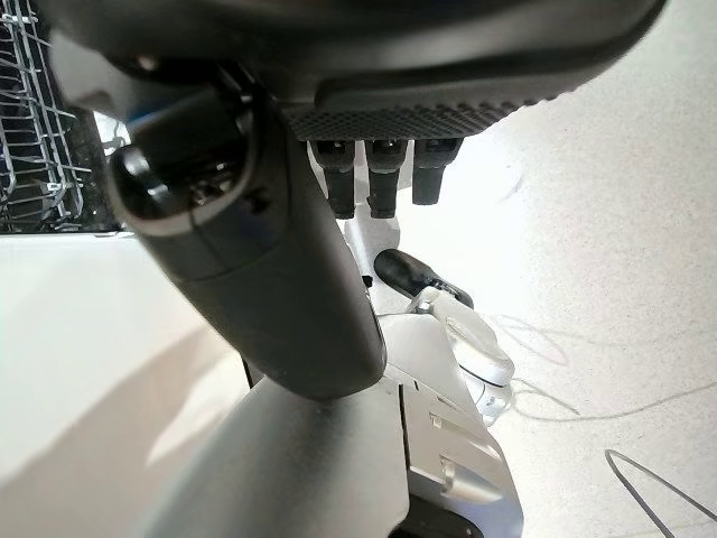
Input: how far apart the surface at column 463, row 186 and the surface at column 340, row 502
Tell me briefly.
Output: Approximately 650 millimetres.
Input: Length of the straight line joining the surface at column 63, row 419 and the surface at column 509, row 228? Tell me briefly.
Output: 707 millimetres
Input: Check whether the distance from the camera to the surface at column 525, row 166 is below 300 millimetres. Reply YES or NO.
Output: NO
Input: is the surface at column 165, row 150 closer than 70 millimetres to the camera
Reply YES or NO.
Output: YES
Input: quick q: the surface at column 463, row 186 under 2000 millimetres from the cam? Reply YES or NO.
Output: YES
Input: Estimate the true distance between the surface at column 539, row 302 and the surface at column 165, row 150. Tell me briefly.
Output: Around 709 millimetres, point to point.
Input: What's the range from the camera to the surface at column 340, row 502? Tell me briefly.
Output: About 81 millimetres from the camera.
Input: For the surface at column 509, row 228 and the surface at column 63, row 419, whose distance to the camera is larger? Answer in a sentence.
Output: My answer is the surface at column 509, row 228.
